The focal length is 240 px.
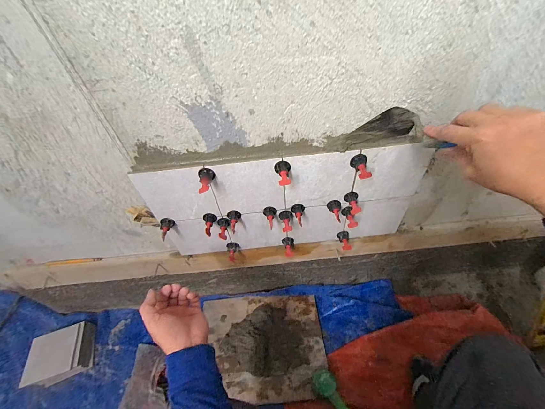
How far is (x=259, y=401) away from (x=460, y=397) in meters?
0.570

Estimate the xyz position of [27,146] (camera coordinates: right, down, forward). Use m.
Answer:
(-0.434, -0.103, 0.434)

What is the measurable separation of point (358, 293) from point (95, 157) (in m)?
0.911

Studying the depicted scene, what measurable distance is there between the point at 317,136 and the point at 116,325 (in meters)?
1.026

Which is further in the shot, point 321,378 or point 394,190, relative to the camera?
point 321,378

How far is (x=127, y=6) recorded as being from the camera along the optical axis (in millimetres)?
301

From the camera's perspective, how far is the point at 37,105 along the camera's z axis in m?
0.383

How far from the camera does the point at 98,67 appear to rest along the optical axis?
348 mm

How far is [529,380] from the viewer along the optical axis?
39.1 centimetres

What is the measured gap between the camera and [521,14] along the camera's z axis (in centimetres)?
33.7

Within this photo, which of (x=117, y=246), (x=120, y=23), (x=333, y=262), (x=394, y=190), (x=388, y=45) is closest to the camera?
(x=120, y=23)

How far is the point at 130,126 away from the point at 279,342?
0.788 m

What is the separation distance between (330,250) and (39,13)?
744 mm

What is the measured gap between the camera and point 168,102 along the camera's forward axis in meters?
0.392

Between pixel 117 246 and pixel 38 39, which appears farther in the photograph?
pixel 117 246

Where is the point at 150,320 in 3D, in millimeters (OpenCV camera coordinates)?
(-196, 187, 393)

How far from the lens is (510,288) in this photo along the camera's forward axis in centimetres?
93.7

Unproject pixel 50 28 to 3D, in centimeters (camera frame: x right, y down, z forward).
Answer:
(-28.4, -22.4, 31.2)

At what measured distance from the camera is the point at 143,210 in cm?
56.4

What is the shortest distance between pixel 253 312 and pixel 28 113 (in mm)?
822

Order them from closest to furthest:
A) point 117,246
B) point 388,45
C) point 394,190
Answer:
point 388,45, point 394,190, point 117,246

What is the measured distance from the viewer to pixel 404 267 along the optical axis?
962 mm
